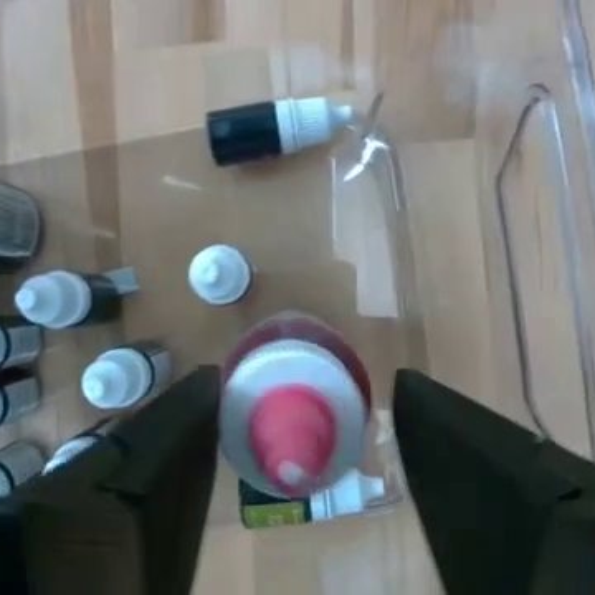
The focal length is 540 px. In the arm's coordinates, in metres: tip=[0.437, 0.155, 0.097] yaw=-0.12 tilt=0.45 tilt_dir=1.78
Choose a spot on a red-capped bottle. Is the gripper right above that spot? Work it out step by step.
Red-capped bottle: pixel (295, 405)
Going straight down, the gripper lands at: (318, 396)
Gap right in the picture ≈ -0.003 m
Gap up in the picture ≈ 0.001 m
Picture right, in the arm's axes = (cos(yaw), sin(yaw)) = (cos(-0.12), sin(-0.12)) = (0.993, -0.120)
Picture up, in the arm's axes = (-sin(yaw), cos(yaw)) = (0.120, 0.993)
Move = gap right · picture right + gap up · picture up = -0.003 · (0.993, -0.120) + 0.001 · (0.120, 0.993) = (-0.003, 0.001) m
Goal = tip + move = (0.437, 0.155) + (-0.003, 0.001) = (0.434, 0.156) m
Length of the move = √((-0.003)² + 0.001²) = 0.003 m
Lined up (within 0.02 m)? 0.003 < 0.02, so yes
